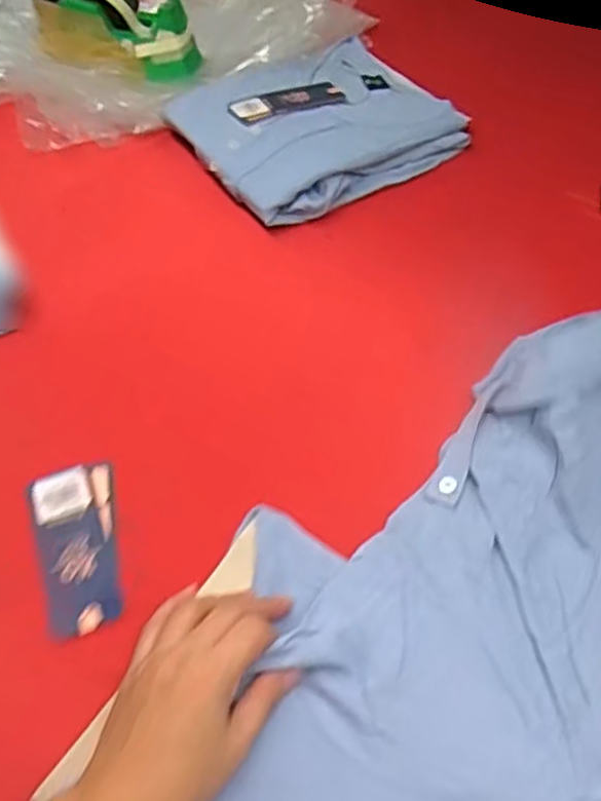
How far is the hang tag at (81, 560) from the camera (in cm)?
46.2
